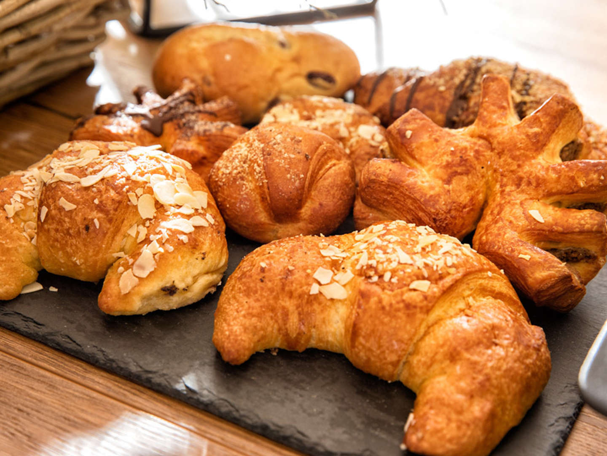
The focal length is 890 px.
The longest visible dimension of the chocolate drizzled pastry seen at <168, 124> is 0.090 m.
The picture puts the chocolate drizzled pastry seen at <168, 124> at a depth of 0.483 m.
